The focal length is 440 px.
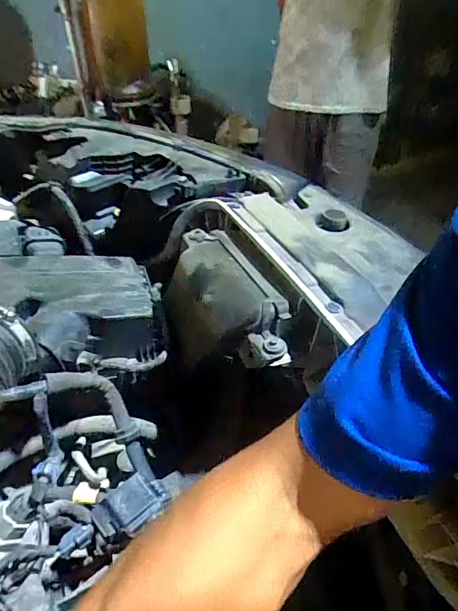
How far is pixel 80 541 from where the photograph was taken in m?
0.361

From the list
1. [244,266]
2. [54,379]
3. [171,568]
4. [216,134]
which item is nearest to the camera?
[171,568]

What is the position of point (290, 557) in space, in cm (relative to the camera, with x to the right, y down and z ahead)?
(3.7, 15.0, 26.0)

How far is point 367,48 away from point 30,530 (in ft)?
4.692

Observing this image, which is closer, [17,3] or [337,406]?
[337,406]

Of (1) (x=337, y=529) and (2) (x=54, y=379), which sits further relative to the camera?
(2) (x=54, y=379)

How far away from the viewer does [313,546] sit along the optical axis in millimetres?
266

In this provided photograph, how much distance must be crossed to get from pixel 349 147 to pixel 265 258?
1220 mm

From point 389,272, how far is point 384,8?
1.142 metres

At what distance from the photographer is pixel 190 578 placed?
9.43 inches

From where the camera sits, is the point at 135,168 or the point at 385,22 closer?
the point at 135,168

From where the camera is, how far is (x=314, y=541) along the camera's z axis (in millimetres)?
266

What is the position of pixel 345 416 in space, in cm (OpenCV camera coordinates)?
(6.5, 6.2, 24.4)

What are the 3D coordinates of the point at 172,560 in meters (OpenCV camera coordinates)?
(-0.032, 0.144, 0.247)

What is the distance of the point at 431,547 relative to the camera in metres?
0.351

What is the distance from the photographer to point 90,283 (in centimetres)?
61.3

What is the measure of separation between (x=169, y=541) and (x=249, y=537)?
0.154 feet

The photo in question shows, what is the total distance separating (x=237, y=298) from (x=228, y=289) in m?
0.021

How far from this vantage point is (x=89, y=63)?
3.968 ft

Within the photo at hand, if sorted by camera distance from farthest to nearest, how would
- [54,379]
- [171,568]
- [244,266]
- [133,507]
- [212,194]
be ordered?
[212,194] > [244,266] > [54,379] > [133,507] > [171,568]

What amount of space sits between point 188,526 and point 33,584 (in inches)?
7.66

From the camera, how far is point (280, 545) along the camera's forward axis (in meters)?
0.258

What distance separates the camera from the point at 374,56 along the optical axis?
4.361ft
